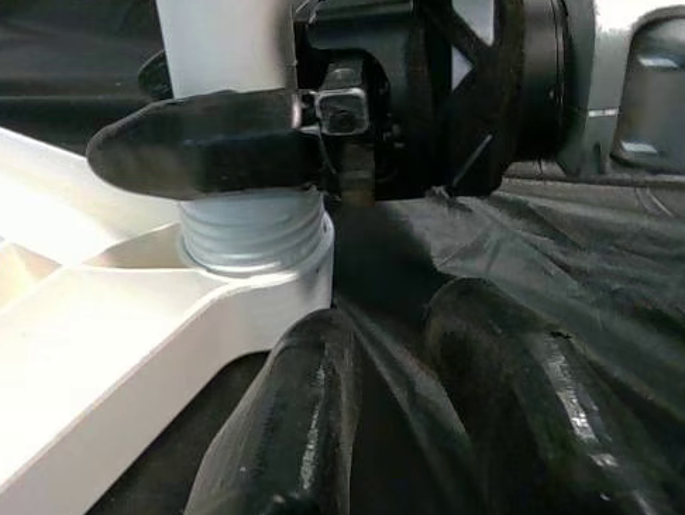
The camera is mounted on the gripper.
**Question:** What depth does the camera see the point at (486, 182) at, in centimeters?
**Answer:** 14.2 centimeters

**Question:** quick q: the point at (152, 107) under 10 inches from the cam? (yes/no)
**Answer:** Yes

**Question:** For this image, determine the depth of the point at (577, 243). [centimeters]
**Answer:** 21.2 centimeters

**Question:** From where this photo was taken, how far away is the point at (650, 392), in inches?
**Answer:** 6.5 inches

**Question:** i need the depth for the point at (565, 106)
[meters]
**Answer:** 0.138 meters

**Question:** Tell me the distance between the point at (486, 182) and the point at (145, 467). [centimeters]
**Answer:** 11.7 centimeters

